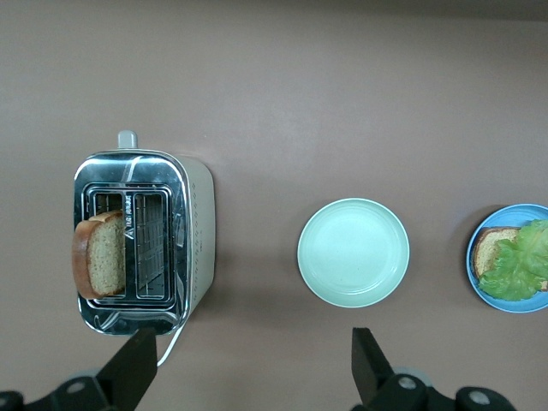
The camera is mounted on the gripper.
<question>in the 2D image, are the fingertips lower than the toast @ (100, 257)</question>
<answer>Yes.</answer>
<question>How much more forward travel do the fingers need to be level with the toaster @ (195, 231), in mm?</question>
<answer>~292 mm.</answer>
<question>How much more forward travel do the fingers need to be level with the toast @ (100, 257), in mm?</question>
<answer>~239 mm.</answer>
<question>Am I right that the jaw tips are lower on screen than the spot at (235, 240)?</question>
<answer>Yes.</answer>
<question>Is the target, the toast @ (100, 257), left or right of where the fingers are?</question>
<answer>Left.</answer>
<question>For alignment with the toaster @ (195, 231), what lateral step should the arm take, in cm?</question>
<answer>Left by 10.1 cm.</answer>
